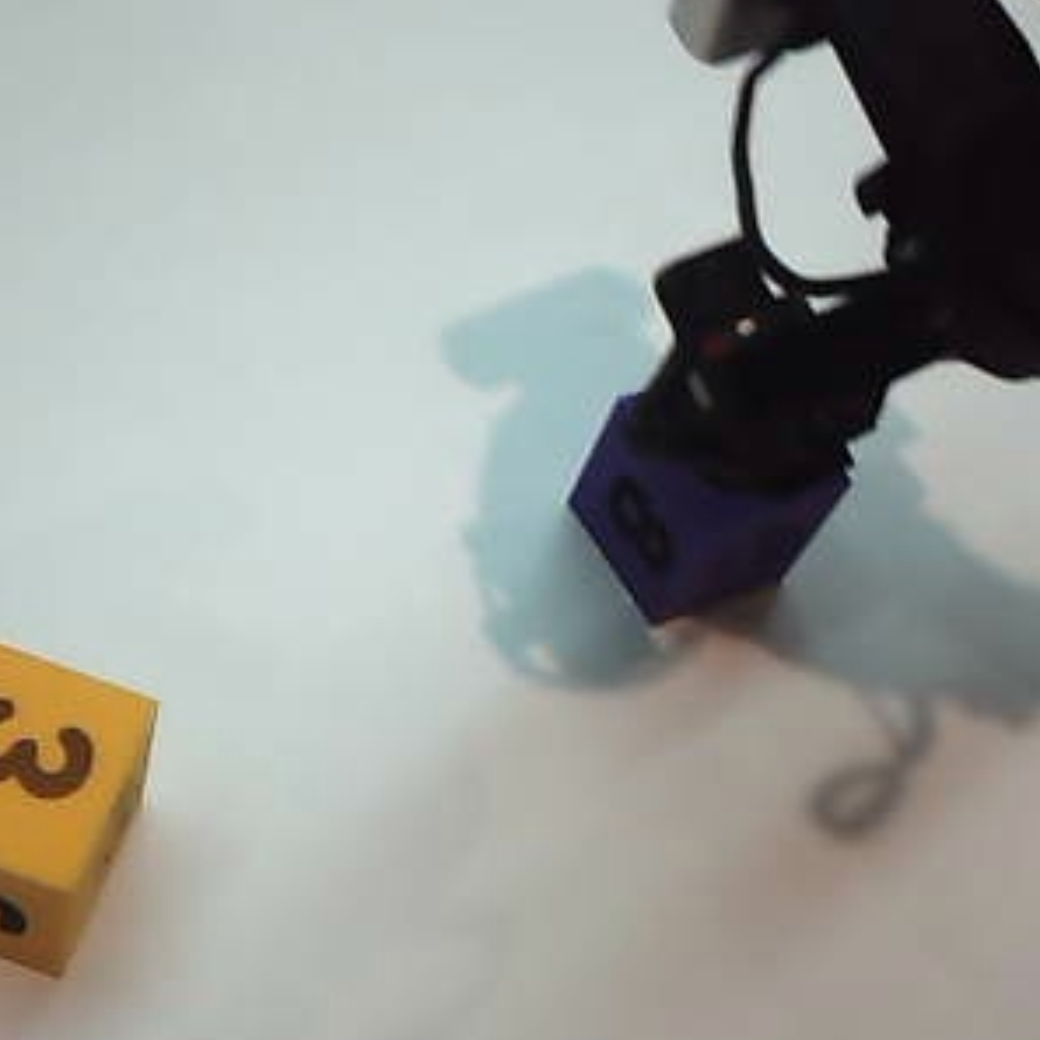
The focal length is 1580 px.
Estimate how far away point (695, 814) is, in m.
0.441
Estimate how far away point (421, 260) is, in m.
0.549
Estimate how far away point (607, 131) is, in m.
0.615
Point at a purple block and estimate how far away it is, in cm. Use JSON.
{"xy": [684, 541], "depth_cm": 44.6}
